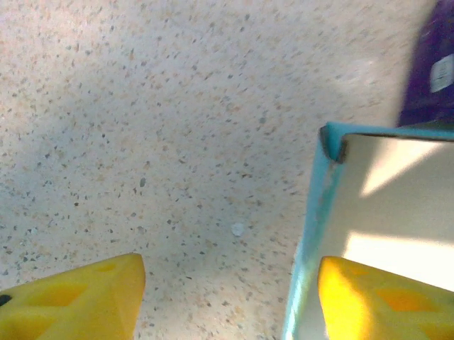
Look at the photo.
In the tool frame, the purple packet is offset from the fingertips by 115mm to the right, 39mm up and 96mm forward.
